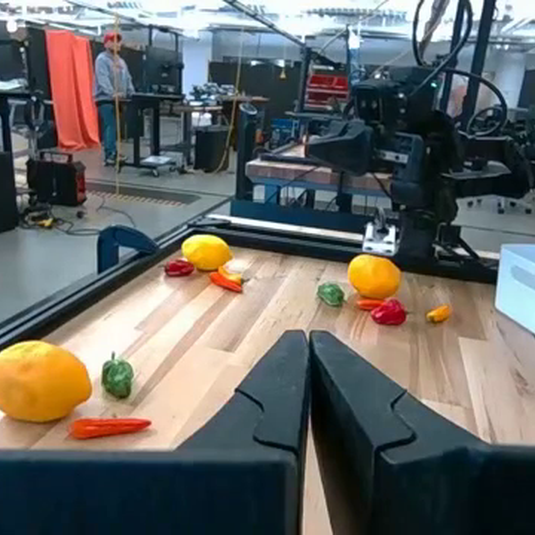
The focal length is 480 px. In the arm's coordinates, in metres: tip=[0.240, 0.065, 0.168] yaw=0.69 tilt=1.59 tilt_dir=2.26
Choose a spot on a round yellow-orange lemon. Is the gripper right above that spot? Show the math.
Round yellow-orange lemon: at (37, 385)
Spot straight below the gripper: below the picture
Error right in the picture ≈ -0.166 m
Error up in the picture ≈ 0.198 m
Picture right, in the arm's axes = (cos(yaw), sin(yaw)) = (cos(0.69), sin(0.69)) = (0.771, 0.637)
Picture up, in the arm's axes = (-sin(yaw), cos(yaw)) = (-0.637, 0.771)
Move = error right * picture right + error up * picture up = -0.166 * (0.771, 0.637) + 0.198 * (-0.637, 0.771) = (-0.254, 0.047) m
New position = tip + move = (0.240, 0.065) + (-0.254, 0.047) = (-0.014, 0.112) m
Length of the move = sqrt((-0.254)^2 + 0.047^2) = 0.258 m
Lined up (within 0.02 m)? 0.258 >= 0.02, so no
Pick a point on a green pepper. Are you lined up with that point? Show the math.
Green pepper: at (118, 369)
Spot straight below the gripper: below the picture
Error right in the picture ≈ -0.126 m
Error up in the picture ≈ 0.253 m
Picture right, in the arm's axes = (cos(yaw), sin(yaw)) = (cos(0.69), sin(0.69)) = (0.771, 0.637)
Picture up, in the arm's axes = (-sin(yaw), cos(yaw)) = (-0.637, 0.771)
Move = error right * picture right + error up * picture up = -0.126 * (0.771, 0.637) + 0.253 * (-0.637, 0.771) = (-0.258, 0.115) m
New position = tip + move = (0.240, 0.065) + (-0.258, 0.115) = (-0.018, 0.180) m
Length of the move = sqrt((-0.258)^2 + 0.115^2) = 0.282 m
Lined up (within 0.02 m)? 0.282 >= 0.02, so no
